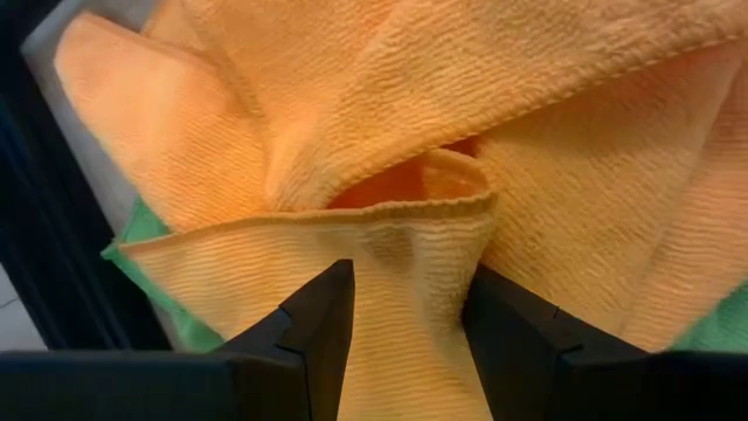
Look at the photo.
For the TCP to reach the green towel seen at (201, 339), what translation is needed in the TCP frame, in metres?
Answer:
left: 0.101 metres / down: 0.072 metres / forward: 0.063 metres
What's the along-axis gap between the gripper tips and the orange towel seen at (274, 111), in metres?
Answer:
approximately 0.049 metres
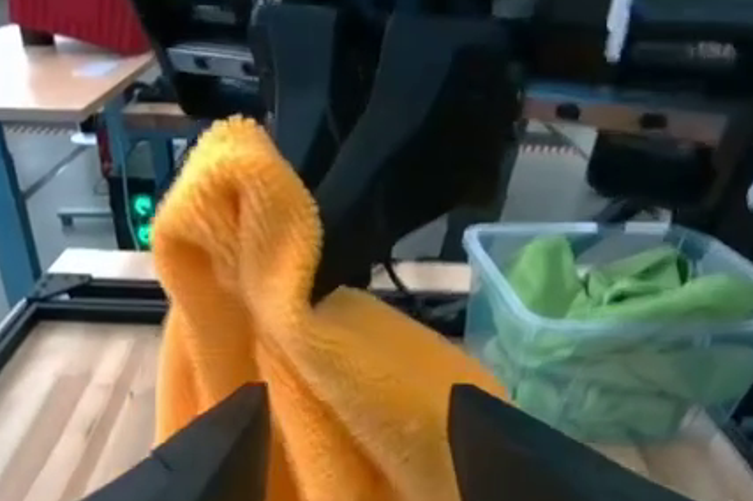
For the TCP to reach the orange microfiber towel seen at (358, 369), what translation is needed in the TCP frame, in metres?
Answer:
left: 0.001 metres / up: 0.004 metres / forward: 0.012 metres
